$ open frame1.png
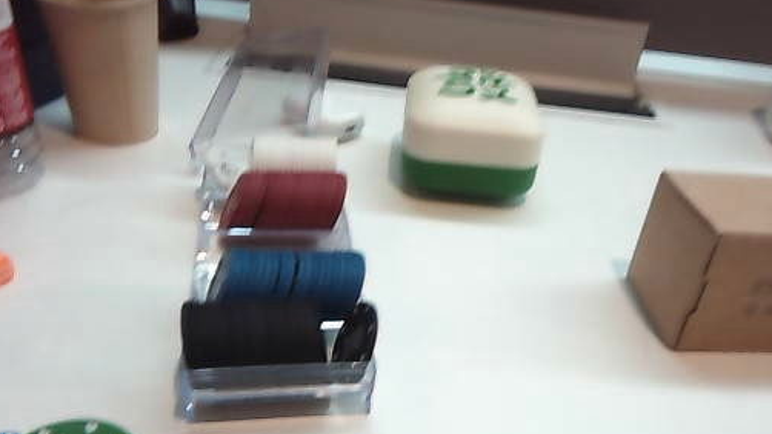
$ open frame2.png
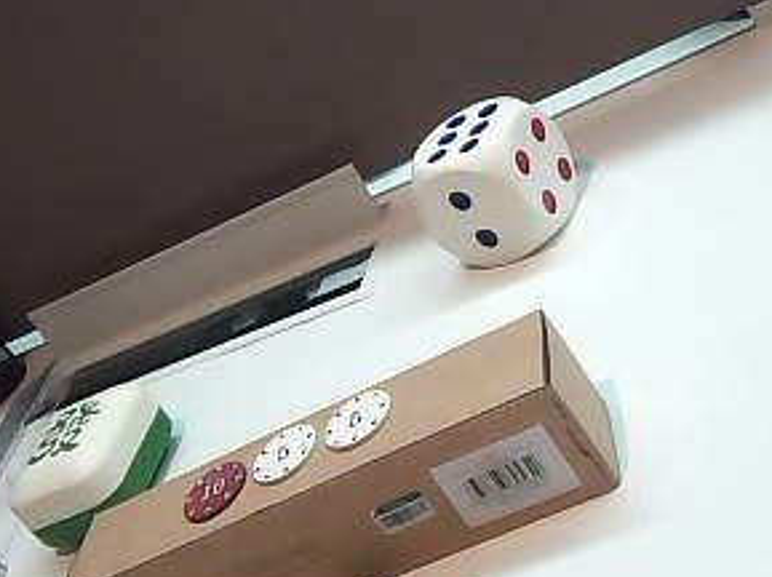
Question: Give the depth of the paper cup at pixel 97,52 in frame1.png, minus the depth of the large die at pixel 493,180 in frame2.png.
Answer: -13.0in

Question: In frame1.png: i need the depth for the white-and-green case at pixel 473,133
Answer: 16.2in

